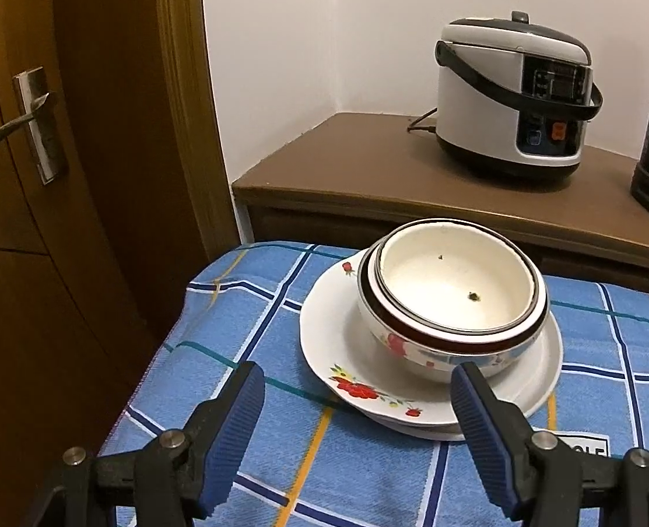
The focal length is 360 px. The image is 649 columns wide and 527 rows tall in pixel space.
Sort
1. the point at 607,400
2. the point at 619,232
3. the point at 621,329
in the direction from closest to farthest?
the point at 607,400
the point at 621,329
the point at 619,232

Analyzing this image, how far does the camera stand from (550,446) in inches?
2.51

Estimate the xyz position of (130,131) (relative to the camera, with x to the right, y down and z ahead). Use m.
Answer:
(-0.222, -0.150, 0.347)

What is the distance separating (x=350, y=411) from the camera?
0.232 m

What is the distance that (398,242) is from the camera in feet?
0.798

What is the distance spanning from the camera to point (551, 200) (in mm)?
363

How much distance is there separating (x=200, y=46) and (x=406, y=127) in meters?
0.410

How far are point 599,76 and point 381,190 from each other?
0.553 m

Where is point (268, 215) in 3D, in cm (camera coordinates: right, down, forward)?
(-7.3, -6.2, 46.0)

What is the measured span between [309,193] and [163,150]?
174 millimetres

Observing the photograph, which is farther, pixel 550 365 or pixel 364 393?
pixel 550 365

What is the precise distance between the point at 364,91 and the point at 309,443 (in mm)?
679

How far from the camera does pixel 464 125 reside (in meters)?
0.384

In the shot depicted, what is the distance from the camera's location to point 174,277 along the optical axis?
0.469m

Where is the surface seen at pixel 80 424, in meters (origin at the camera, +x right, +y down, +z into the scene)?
(-0.398, 0.250, 0.436)

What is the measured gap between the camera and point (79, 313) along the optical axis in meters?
0.443

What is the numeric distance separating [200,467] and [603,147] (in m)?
0.824

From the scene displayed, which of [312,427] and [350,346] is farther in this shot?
[350,346]

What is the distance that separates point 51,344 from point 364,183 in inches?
19.06

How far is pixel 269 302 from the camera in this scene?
0.320 m

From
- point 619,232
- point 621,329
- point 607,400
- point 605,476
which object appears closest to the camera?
point 605,476

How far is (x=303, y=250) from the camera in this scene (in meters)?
0.382

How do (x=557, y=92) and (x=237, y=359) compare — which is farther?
(x=557, y=92)
